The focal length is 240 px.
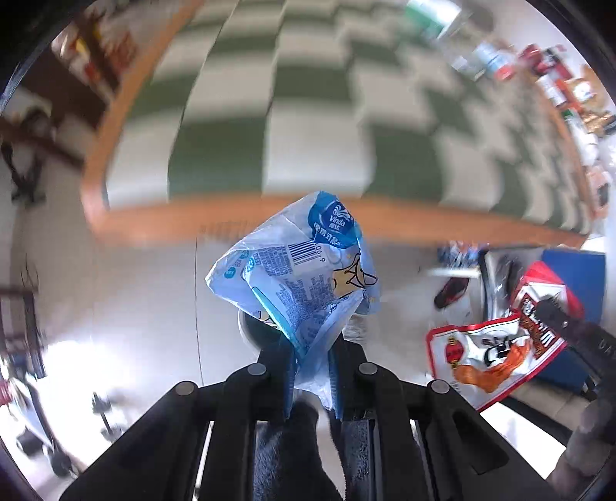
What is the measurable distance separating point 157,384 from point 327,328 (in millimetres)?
1082

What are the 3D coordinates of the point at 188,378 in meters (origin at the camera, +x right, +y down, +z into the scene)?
(-0.499, 0.479, 0.793)

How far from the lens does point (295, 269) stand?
0.10m

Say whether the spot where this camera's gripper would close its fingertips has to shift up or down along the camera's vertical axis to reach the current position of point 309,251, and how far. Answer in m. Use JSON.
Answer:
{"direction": "up", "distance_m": 0.039}

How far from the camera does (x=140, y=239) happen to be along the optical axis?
170 millimetres

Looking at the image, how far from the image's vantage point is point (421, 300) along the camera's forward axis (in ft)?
3.01

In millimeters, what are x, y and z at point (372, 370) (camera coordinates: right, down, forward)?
(22, 38, 74)

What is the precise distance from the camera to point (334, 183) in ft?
0.54

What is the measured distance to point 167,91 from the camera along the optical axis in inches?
6.01

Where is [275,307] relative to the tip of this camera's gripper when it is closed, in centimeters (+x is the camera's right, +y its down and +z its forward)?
(-1.3, -1.7, -3.8)

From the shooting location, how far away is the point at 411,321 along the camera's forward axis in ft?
2.97

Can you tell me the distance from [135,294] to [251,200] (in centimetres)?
95.8

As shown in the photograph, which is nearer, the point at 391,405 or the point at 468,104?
the point at 391,405

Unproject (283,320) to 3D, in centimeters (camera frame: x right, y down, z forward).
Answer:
(-1.0, 2.3, 9.2)

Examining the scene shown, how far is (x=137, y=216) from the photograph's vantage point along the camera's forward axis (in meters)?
0.15

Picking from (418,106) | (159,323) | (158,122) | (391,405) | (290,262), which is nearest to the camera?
(391,405)

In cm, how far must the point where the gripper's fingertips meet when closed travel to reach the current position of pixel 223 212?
10.3

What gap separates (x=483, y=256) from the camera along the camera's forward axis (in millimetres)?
527

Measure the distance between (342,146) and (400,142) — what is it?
5.4 centimetres

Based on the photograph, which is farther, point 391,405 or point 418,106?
point 418,106

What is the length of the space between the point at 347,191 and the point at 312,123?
63mm

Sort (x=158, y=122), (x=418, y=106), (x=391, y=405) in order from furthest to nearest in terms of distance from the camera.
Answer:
(x=418, y=106), (x=158, y=122), (x=391, y=405)

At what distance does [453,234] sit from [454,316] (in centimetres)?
92.4

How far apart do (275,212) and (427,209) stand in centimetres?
12.7

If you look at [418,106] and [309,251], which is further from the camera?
[418,106]

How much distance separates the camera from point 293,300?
94mm

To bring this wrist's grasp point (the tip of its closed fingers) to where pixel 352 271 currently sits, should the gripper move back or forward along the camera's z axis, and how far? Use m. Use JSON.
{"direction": "back", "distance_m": 0.032}
